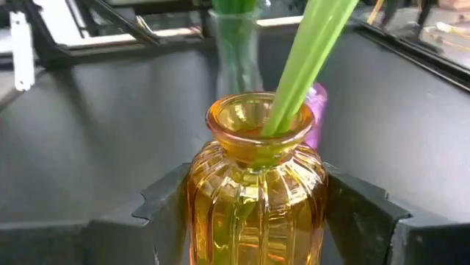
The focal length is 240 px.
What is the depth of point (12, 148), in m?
0.30
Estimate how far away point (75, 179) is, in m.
0.26
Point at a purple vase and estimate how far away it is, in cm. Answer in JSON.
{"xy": [317, 96], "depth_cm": 23.8}
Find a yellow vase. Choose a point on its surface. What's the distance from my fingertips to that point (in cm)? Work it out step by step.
Where the fingertips would meet: at (262, 173), depth ≈ 10.9 cm
Yellow vase: at (258, 181), depth ≈ 7.6 cm
Forward = object depth − fingertip depth = 7.6 − 10.9 = -3.3 cm
Right of the fingertips ≈ -0.4 cm
Down from the fingertips ≈ -0.3 cm
Distance = √(forward² + right² + down²) = √((-3.3)² + (-0.4)² + (-0.3)²) = 3.3 cm
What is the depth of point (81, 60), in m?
0.54
